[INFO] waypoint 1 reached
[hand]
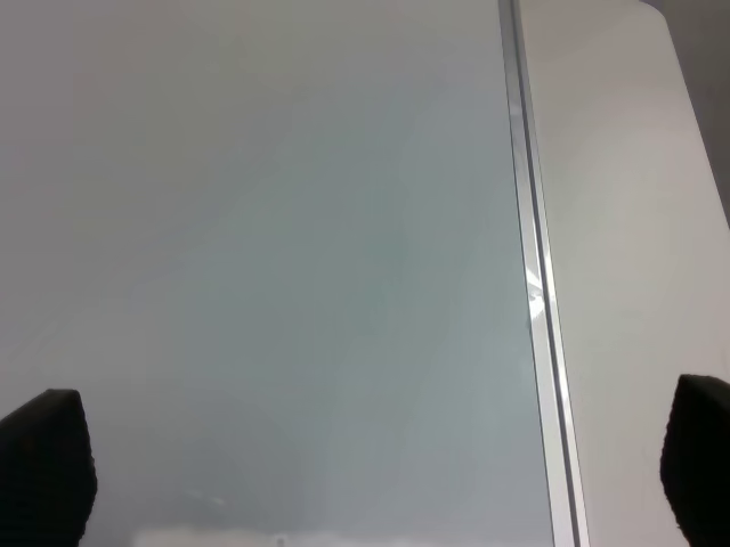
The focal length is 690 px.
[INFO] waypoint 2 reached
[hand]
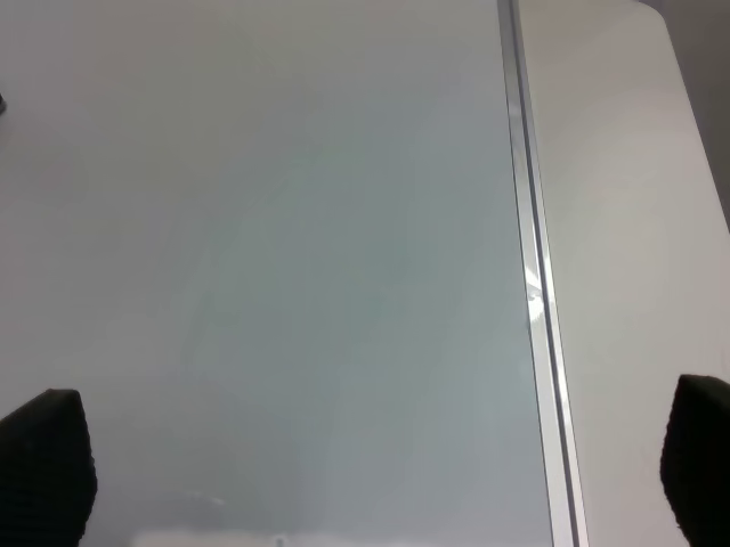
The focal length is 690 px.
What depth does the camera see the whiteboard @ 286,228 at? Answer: 0.453 m
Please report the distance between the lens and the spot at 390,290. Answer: 0.437 m
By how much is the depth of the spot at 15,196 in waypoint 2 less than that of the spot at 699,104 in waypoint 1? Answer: 0.115 m
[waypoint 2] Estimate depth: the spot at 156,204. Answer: 0.453 m
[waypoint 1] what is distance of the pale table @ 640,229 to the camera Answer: 0.478 m
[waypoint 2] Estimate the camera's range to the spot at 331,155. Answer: 0.489 m
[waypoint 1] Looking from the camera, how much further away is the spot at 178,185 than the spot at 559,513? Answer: 0.087 m
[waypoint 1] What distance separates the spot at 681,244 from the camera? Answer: 0.473 m
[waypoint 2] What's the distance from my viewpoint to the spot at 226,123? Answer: 0.496 m
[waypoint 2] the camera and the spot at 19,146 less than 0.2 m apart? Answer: no
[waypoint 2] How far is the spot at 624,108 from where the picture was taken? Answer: 0.540 m
